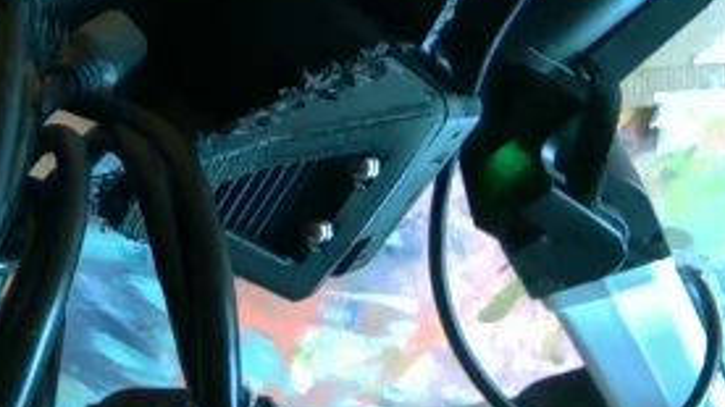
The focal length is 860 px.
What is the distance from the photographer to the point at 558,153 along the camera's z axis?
0.321 meters

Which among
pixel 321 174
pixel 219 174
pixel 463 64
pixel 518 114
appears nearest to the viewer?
pixel 219 174

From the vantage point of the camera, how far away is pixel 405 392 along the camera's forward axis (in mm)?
1248

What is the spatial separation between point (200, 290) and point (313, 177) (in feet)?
0.348

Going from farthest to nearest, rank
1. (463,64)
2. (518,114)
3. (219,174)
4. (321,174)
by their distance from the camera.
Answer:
(518,114), (463,64), (321,174), (219,174)

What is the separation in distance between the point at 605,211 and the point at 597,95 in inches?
1.82

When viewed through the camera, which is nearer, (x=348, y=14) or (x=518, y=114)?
(x=348, y=14)

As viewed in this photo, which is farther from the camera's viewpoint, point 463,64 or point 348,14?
point 463,64

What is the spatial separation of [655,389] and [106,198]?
0.341 m

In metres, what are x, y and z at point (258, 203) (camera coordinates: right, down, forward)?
(-0.025, 0.000, 0.202)

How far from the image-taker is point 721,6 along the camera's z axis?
40.57 inches

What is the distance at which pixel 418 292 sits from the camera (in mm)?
1171

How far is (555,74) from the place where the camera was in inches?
12.08

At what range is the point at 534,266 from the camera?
1.124 feet

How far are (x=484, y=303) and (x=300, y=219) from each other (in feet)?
3.139

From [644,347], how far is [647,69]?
28.87 inches

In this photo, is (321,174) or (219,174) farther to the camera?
(321,174)

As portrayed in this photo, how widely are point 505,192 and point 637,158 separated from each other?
2.897ft

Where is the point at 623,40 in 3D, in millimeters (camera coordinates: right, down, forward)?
(87, -56, 302)

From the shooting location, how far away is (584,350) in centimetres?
41.0

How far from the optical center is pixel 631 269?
364mm

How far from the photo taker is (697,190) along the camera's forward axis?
120.8 centimetres

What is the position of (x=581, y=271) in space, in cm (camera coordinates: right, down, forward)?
(8.2, 2.5, 34.7)
